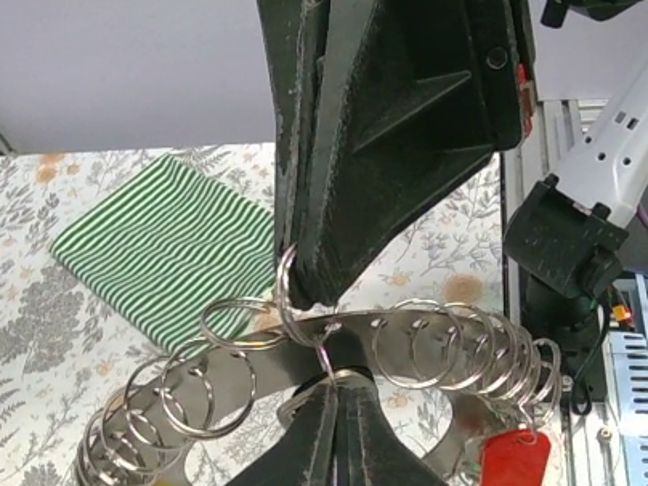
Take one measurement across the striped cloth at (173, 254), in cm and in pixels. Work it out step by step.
Real span: about 19.3 cm
Edge pixels: (109, 304), (245, 199)
Span in the image = sqrt((245 - 109)^2 + (304 - 199)^2) = 172 px
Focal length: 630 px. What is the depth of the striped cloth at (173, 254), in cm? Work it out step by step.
Depth = focal length * real span / span in the image = 630 * 19.3 / 172 = 70.7 cm
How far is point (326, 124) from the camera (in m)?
0.137
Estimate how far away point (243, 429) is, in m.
0.580
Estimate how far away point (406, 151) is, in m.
0.166
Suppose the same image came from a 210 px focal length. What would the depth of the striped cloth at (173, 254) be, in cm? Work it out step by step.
Depth = focal length * real span / span in the image = 210 * 19.3 / 172 = 23.6 cm
